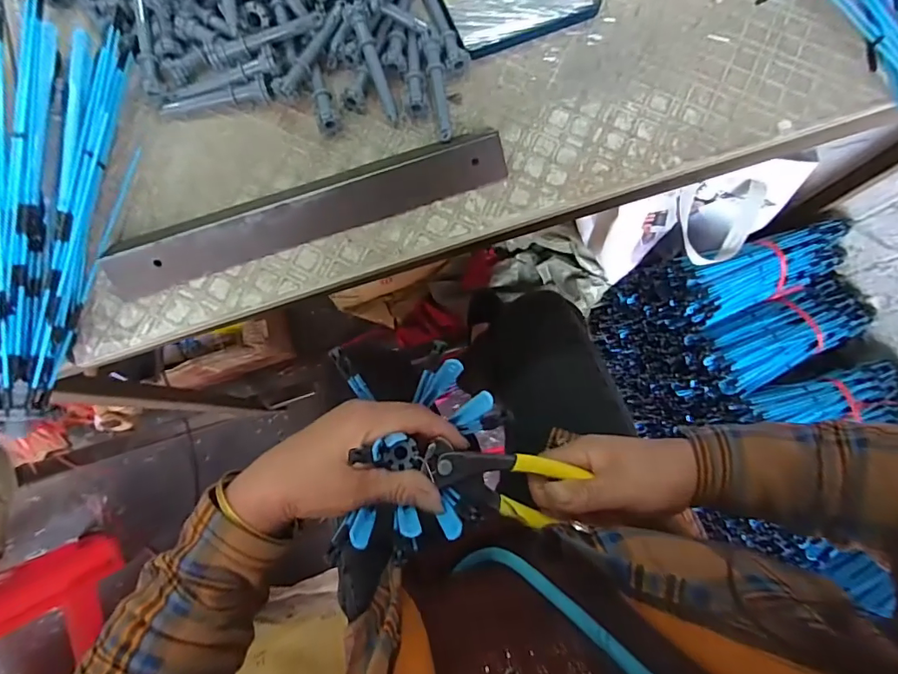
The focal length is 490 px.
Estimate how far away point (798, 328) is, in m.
0.742
